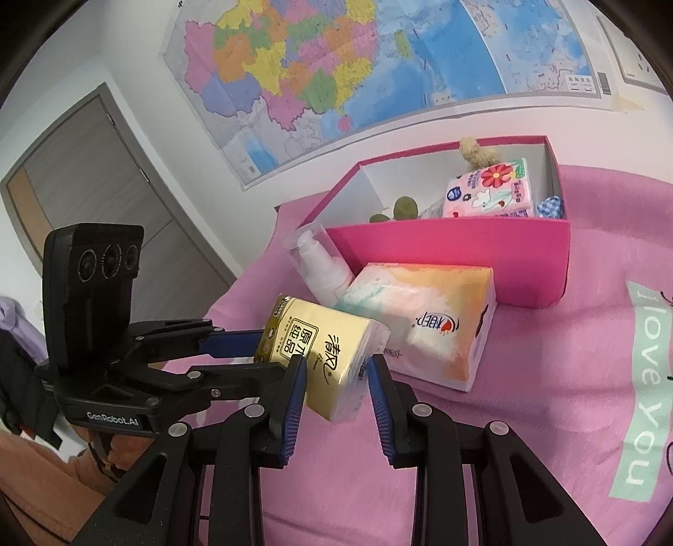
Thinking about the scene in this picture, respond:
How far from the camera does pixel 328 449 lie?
0.189 meters

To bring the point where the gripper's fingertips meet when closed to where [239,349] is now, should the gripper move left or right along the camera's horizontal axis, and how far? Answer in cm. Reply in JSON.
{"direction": "left", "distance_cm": 7.1}

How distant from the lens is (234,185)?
0.797 m

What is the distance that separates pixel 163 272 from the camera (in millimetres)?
1191

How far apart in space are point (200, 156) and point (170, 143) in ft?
0.986

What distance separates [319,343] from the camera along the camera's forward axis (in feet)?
0.422

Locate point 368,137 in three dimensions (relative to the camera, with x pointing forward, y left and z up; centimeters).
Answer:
(38.0, -5.0, 26.6)

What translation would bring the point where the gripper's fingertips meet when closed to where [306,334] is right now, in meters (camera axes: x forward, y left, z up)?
(0.008, 0.018, 0.016)

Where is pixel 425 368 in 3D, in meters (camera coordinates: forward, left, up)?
(0.175, -0.062, -0.053)

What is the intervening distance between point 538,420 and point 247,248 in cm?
124.5

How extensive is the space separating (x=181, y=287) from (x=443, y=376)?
1.464 metres

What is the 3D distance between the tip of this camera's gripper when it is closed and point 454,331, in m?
0.078

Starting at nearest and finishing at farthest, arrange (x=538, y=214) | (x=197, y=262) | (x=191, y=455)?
1. (x=191, y=455)
2. (x=538, y=214)
3. (x=197, y=262)

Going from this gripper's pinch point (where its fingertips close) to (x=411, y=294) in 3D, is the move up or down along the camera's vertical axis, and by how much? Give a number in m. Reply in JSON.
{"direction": "up", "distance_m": 0.037}

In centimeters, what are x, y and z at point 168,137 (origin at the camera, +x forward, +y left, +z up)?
(81.8, 75.9, 70.8)

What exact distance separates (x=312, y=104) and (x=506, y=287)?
1.426 ft

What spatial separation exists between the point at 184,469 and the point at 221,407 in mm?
272

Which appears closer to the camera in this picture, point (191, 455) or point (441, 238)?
point (191, 455)

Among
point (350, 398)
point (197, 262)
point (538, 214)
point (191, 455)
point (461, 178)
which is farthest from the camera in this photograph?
point (197, 262)

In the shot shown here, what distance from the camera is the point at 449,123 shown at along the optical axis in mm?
279

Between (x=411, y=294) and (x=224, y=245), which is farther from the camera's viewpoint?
(x=224, y=245)

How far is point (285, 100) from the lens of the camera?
40.0cm

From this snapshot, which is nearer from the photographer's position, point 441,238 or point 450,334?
point 450,334

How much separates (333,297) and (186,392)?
0.168m

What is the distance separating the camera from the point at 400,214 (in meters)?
0.268

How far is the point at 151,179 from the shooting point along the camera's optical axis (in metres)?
1.066

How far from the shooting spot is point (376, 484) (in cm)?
15.0
